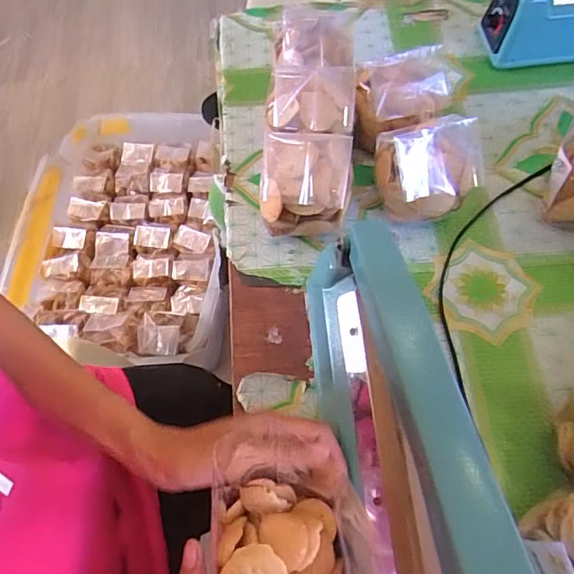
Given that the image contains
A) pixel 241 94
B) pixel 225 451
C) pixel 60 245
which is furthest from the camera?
pixel 60 245

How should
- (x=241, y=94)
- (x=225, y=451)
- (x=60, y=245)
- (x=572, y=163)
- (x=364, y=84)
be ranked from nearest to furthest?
(x=225, y=451)
(x=572, y=163)
(x=364, y=84)
(x=241, y=94)
(x=60, y=245)

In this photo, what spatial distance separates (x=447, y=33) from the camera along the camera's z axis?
62.2cm

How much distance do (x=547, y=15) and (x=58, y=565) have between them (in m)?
0.675

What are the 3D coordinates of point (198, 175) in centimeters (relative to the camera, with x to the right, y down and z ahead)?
(-21.0, -26.5, 116.9)

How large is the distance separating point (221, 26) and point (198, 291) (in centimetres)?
53.0

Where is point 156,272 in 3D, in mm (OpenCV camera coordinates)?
(-282, -31, 1061)

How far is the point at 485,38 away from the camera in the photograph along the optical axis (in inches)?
22.94

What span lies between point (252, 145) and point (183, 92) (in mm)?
1075

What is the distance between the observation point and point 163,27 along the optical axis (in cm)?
160.9

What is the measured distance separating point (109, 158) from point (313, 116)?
895 mm

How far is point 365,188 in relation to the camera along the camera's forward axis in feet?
1.714

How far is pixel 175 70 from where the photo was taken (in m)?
1.486

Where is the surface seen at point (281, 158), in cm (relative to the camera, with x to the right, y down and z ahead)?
(-0.5, -11.7, 45.1)

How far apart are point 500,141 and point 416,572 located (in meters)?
0.444

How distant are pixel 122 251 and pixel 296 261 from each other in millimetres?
734

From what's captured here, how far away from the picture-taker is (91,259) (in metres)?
1.103

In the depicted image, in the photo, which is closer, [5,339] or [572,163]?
[5,339]

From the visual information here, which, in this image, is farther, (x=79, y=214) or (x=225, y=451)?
(x=79, y=214)

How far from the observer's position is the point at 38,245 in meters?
1.096

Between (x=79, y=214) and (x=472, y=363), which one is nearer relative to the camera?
(x=472, y=363)

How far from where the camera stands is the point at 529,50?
0.567 m

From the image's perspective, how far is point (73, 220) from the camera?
1.134 metres
